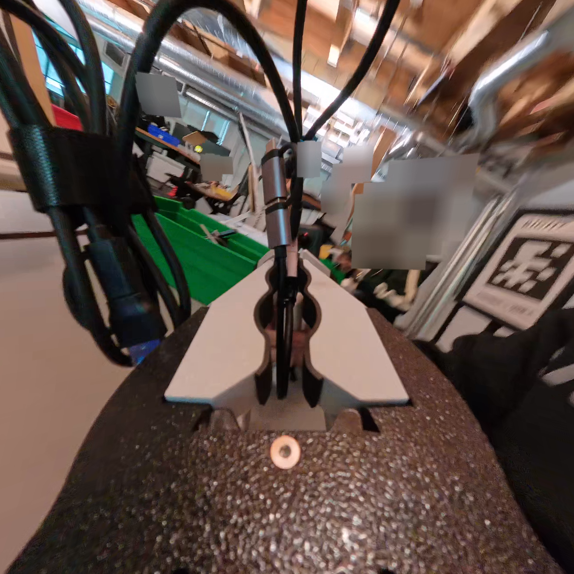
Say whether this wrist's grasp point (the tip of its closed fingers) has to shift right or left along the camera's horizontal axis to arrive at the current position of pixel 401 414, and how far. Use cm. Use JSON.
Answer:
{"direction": "right", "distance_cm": 2.9}

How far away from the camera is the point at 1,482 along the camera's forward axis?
0.123 metres

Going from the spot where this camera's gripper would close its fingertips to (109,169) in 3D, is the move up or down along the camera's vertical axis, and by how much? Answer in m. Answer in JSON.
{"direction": "up", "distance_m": 0.024}

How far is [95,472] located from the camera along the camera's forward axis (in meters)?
0.050

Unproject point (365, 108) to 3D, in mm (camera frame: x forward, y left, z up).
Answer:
(3190, -1043, 2370)

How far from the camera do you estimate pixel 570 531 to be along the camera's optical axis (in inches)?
8.45

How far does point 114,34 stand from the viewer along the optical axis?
4945 millimetres

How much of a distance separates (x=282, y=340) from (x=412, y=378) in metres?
0.063

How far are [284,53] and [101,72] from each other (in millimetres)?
4071

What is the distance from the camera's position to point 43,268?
29.0 centimetres

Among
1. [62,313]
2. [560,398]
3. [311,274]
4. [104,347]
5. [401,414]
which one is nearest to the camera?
[401,414]

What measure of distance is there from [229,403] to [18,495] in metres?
0.152

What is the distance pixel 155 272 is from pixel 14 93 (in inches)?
2.42

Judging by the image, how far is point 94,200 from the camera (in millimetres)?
79

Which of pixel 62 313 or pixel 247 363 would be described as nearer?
pixel 247 363

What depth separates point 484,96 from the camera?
2213mm

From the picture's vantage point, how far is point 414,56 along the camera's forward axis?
3081 millimetres

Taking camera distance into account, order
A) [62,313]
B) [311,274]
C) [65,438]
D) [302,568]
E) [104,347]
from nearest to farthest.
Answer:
[302,568] → [104,347] → [311,274] → [65,438] → [62,313]

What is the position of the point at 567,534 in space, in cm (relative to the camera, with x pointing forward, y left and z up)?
(21.6, -25.1, -22.2)

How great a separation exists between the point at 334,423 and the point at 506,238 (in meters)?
0.872

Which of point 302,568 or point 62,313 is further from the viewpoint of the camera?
point 62,313

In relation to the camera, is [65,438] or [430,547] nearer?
[430,547]

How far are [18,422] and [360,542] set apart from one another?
0.212 m

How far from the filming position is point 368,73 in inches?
134.04

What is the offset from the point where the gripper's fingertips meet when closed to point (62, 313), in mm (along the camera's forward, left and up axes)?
(89, 225, -41)

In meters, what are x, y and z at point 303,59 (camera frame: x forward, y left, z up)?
(3.027, -0.205, 2.854)

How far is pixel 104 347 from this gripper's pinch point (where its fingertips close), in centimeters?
10.0
